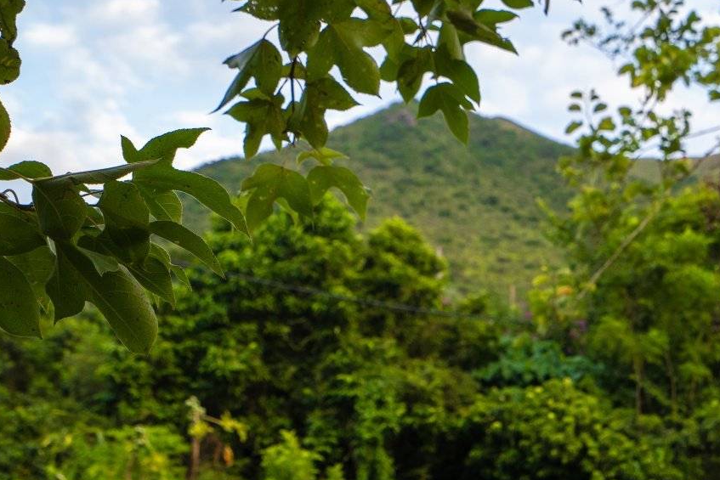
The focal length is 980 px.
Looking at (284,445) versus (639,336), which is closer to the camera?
(639,336)

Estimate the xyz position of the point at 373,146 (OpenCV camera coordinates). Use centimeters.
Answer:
(55, -358, 3810)

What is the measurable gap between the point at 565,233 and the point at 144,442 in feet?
15.4

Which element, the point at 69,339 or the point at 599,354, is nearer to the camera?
the point at 69,339

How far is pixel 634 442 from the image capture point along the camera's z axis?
1275 centimetres

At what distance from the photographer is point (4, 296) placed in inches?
27.8

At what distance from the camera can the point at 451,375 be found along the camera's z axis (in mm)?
15027

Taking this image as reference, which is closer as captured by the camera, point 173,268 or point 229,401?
point 173,268

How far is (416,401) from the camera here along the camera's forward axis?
14491 millimetres

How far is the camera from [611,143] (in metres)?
4.40

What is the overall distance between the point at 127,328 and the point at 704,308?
814 cm

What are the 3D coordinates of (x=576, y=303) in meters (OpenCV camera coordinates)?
(1.03, 0.30, 4.57)

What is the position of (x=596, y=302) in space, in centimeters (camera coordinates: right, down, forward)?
(322, 85, 1311)

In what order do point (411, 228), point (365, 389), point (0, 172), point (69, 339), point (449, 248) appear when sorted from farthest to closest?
point (449, 248)
point (411, 228)
point (365, 389)
point (69, 339)
point (0, 172)

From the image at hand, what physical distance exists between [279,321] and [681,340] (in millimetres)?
6623

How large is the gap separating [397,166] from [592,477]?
83.0ft

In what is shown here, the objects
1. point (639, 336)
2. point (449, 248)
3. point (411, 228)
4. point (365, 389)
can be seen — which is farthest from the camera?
point (449, 248)

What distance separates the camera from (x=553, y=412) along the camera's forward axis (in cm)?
1270

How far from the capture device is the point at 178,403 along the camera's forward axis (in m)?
15.5

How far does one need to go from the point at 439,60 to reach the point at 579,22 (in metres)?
4.33

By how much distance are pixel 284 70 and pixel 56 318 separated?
507 millimetres

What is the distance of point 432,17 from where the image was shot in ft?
3.79

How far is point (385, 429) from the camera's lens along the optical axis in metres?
14.1
